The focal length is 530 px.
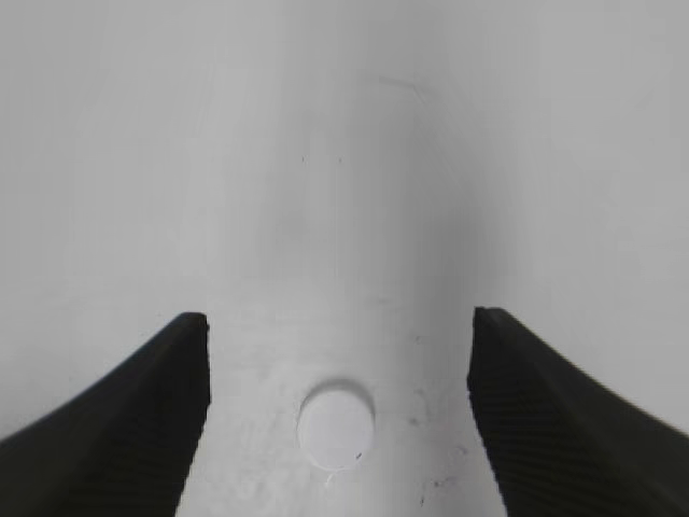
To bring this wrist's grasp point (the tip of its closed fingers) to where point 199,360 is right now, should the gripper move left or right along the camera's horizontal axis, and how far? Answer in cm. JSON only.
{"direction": "left", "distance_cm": 3.0}

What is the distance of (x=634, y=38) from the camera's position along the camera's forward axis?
0.267 meters

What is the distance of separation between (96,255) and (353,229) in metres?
0.129

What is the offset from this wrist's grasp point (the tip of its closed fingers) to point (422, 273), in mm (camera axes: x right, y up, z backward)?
(39, 8, -144)

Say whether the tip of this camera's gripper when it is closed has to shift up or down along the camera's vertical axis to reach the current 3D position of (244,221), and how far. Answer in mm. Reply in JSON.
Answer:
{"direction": "up", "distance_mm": 34}

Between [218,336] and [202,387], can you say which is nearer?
[202,387]

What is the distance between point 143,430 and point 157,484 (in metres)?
0.013

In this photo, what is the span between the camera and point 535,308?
26.5cm

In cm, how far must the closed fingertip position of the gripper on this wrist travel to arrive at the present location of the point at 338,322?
14.5

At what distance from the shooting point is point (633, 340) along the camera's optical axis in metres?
0.264

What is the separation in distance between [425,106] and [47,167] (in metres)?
0.193

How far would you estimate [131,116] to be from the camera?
268 millimetres

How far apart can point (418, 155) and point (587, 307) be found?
0.371 feet

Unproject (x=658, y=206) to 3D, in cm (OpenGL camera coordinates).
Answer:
(15.5, 1.6, -26.5)

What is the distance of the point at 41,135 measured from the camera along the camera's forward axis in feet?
0.880

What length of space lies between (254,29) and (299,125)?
2.11 inches

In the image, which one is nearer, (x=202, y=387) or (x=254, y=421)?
(x=202, y=387)

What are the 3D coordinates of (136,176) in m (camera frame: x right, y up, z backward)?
(-0.106, 0.032, -0.267)

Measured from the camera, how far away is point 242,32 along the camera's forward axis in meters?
0.269

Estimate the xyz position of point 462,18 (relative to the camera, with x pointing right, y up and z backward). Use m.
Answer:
(0.058, 0.111, -0.268)

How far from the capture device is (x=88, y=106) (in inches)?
10.57

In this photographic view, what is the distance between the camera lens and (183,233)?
0.266 meters

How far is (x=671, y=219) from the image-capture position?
0.870 ft

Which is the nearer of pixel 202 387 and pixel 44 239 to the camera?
pixel 202 387

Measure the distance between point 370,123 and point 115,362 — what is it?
0.175 m
